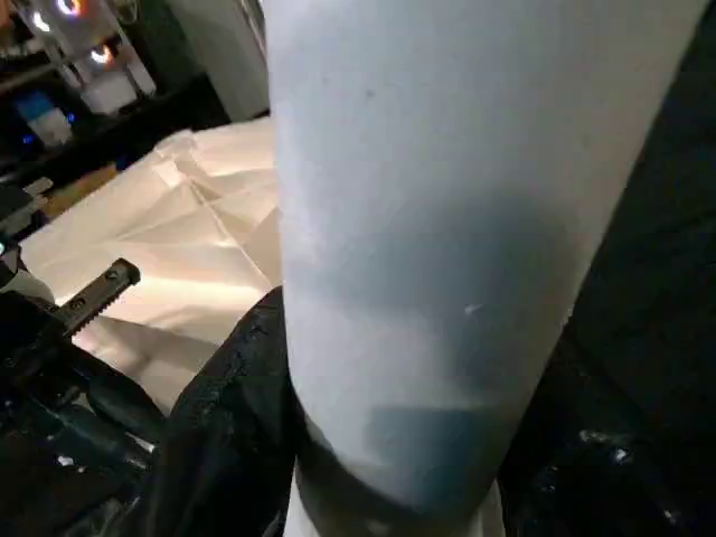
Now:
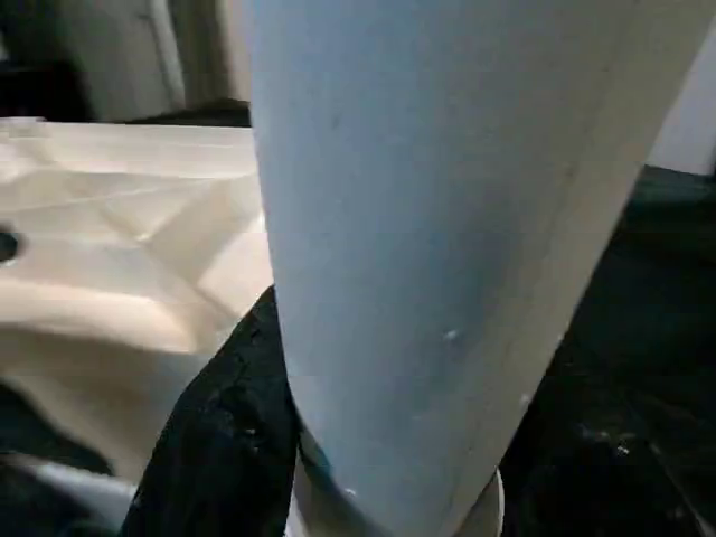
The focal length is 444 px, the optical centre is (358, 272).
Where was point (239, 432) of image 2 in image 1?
on the gripper
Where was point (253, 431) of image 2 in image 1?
on the gripper
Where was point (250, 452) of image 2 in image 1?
on the gripper
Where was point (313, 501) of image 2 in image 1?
on the gripper
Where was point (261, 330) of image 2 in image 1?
on the gripper
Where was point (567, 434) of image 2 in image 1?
on the gripper
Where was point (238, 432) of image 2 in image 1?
on the gripper
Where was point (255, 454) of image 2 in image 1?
on the gripper
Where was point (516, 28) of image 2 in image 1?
out of view
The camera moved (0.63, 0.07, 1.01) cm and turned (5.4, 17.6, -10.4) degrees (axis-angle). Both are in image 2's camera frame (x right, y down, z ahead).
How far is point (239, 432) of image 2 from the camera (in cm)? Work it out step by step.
Same point in image 1: it moves with the camera, so can't triangulate
Estimated depth ≈ 6.3 cm
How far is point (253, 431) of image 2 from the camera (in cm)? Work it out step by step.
Same point in image 1: it moves with the camera, so can't triangulate
Estimated depth ≈ 6.4 cm
